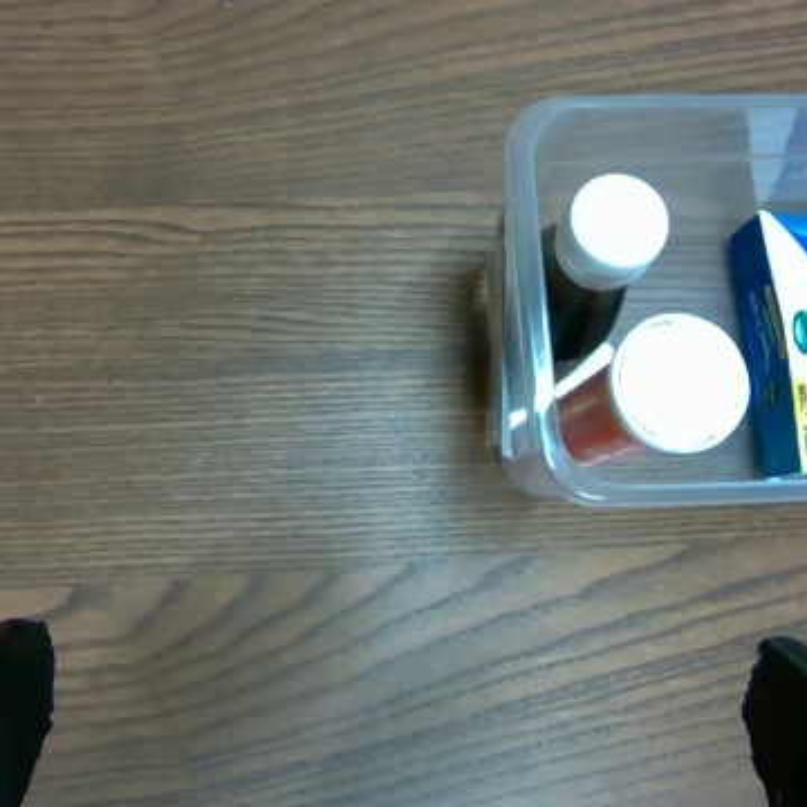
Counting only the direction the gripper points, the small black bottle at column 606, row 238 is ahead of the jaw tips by 13.8 cm.
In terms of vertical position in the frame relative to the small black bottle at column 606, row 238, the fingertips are further down.
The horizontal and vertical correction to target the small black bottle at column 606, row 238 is 6.0 cm to the right and 2.3 cm up.
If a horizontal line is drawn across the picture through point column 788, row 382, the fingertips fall below it.
